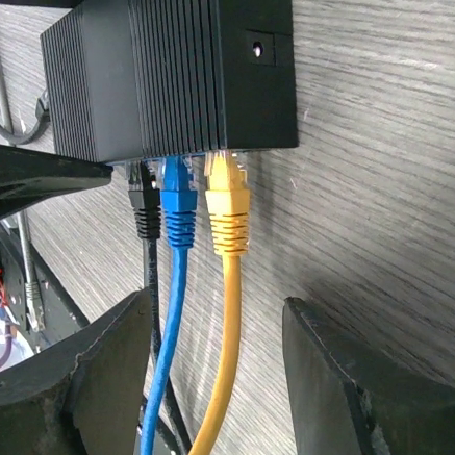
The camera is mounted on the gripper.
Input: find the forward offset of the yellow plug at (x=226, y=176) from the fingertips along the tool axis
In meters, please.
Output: 0.026
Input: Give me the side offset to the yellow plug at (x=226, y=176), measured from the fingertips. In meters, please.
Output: right by 0.005
